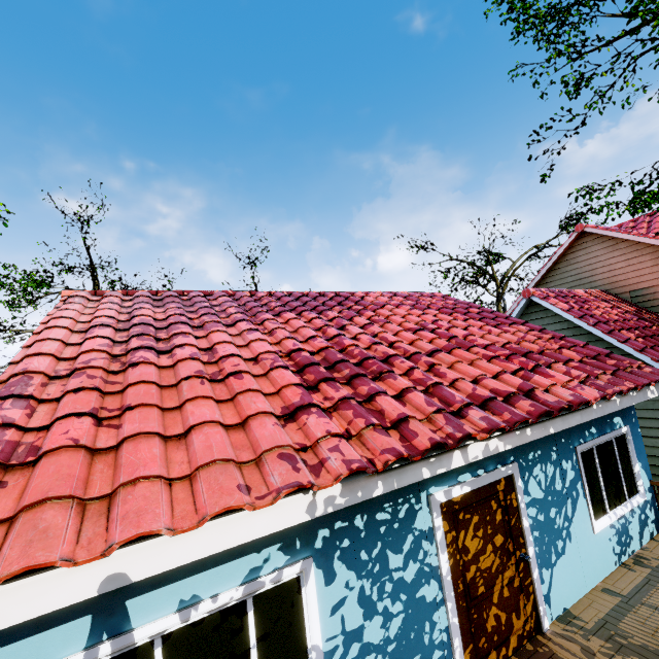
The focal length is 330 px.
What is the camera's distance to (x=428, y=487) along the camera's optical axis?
4.11 meters

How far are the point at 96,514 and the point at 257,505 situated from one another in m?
1.12

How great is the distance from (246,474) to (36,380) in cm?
267

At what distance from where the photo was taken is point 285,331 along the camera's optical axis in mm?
5957

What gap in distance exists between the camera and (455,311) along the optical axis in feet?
30.4

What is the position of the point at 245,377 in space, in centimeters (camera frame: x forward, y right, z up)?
(420, -107, -61)

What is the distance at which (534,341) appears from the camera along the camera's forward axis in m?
7.43

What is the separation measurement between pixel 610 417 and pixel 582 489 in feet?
5.69

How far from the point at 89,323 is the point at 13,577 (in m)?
4.19

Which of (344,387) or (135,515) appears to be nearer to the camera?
(135,515)

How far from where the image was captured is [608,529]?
5691 millimetres

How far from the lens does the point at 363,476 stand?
303 centimetres

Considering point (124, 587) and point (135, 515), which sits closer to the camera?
point (135, 515)

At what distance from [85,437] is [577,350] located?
867cm

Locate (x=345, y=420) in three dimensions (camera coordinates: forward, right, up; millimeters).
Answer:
(3711, 180, -1026)

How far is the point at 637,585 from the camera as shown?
516cm

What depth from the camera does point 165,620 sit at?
8.71 ft

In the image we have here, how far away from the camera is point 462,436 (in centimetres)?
361

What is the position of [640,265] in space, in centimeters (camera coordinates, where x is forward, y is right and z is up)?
(1274, 1205, 249)

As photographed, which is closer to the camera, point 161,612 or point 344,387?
point 161,612

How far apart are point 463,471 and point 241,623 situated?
3069mm

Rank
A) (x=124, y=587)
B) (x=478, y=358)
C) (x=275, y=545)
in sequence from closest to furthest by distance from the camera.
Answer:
(x=124, y=587), (x=275, y=545), (x=478, y=358)

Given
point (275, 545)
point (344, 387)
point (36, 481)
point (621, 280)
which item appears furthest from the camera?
point (621, 280)
